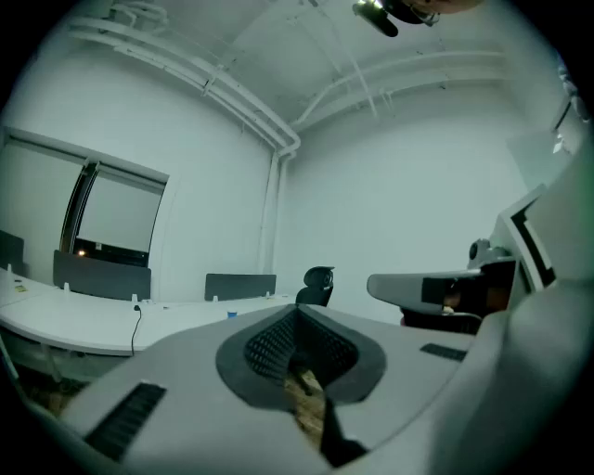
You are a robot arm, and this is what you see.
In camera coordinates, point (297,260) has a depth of 1755 millimetres.
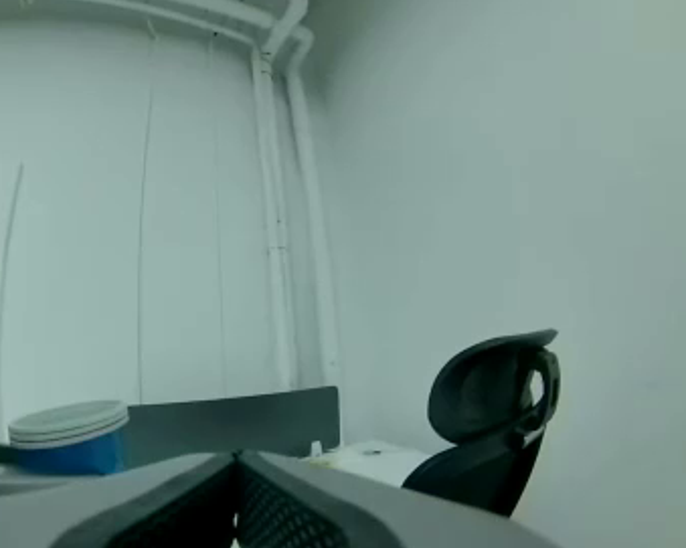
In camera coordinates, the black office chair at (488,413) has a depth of 484 millimetres.
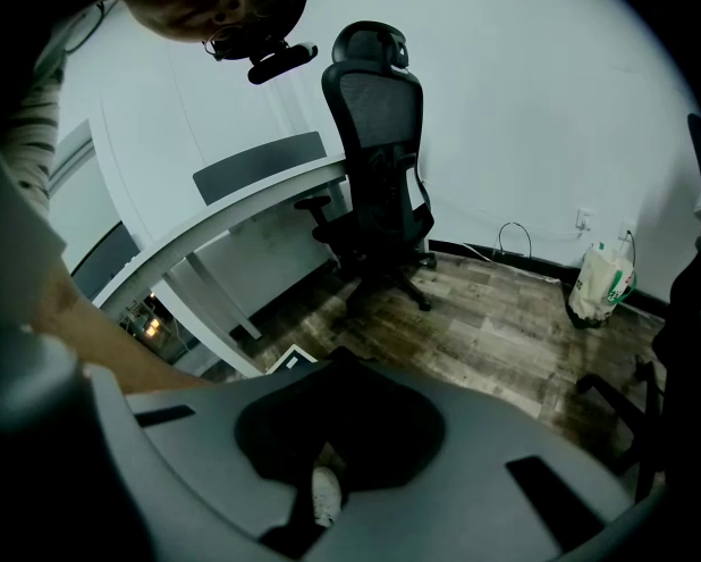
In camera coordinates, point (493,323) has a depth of 633 millimetres.
